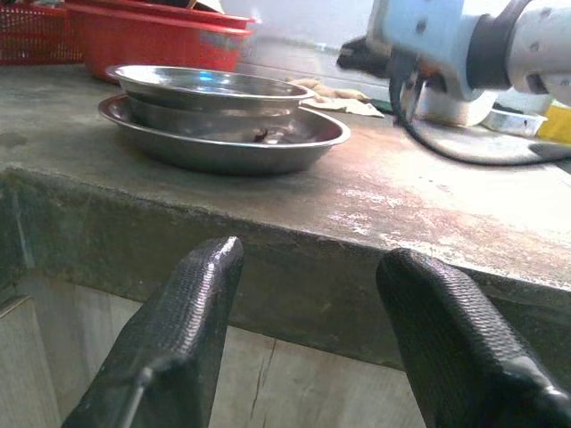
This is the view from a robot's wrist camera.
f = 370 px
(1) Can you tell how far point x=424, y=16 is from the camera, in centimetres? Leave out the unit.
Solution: 17.7
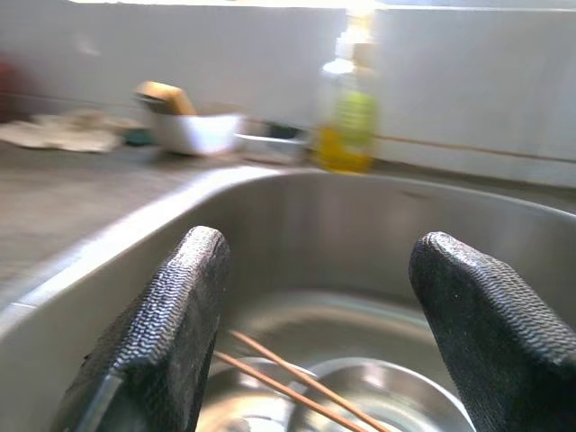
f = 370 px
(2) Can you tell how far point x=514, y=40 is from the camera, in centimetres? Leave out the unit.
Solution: 40.7
